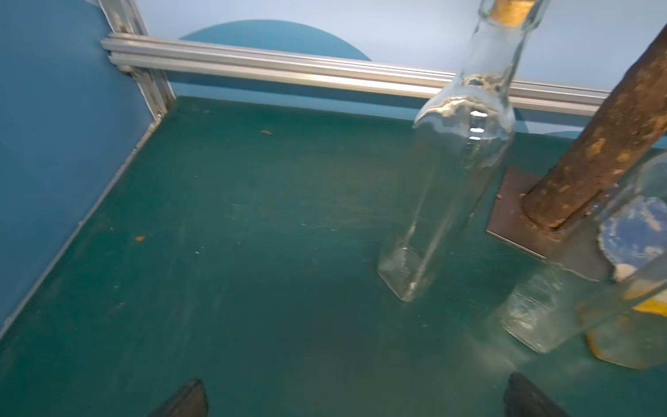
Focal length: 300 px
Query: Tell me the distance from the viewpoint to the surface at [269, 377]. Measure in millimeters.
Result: Roughly 264mm
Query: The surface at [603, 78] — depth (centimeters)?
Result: Roughly 42.8cm
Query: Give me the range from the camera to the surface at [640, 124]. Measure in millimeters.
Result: Roughly 235mm
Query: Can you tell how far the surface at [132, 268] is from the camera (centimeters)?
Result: Roughly 32.5cm
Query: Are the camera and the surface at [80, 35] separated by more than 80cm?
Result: Nope
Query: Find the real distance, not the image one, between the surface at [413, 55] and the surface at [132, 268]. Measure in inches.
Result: Roughly 17.9in
